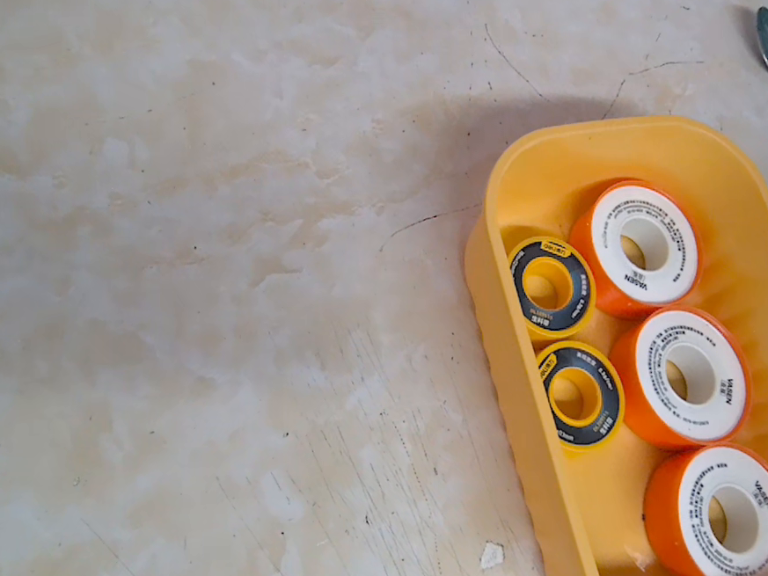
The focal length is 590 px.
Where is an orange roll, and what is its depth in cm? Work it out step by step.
Pixel: (632, 236)
Opposite edges: (611, 184), (661, 306)
Size in the image = √((661 - 611)² + (306 - 184)²) = 132 px
True size ≈ 6.9 cm
Depth = focal length · true size / size in the image = 590 · 6.9 / 132 = 30.8 cm
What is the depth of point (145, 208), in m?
0.30
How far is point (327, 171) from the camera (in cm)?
32.7
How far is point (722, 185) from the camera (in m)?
0.33
